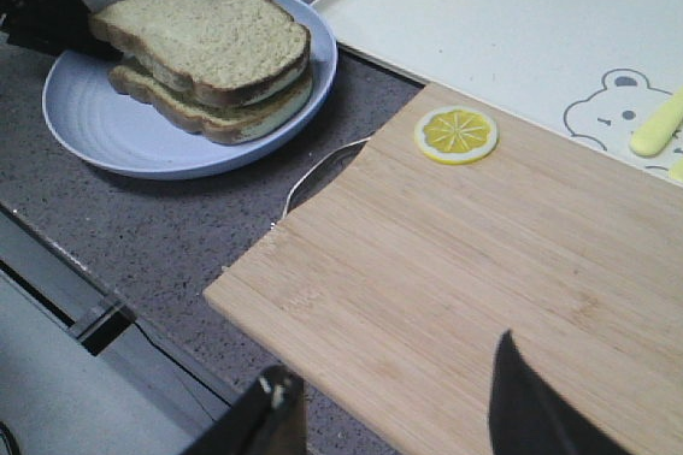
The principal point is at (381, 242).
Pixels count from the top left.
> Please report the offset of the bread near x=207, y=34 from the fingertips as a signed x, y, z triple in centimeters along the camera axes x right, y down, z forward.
(-13.1, -18.6, 32.5)
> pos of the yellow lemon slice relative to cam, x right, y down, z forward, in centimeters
(5.0, -7.5, 41.6)
